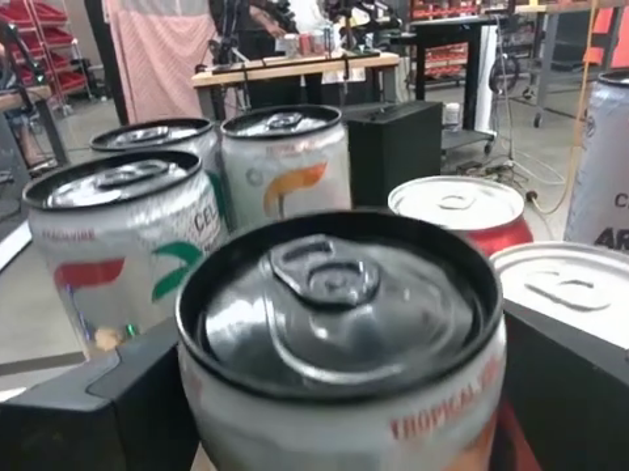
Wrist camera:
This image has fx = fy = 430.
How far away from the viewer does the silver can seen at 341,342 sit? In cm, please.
6.8
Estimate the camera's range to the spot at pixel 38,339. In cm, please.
172.4
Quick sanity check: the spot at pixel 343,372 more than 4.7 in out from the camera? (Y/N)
N
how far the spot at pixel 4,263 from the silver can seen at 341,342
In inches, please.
109.4
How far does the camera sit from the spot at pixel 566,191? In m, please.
2.511
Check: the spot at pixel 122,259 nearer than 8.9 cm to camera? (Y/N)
N
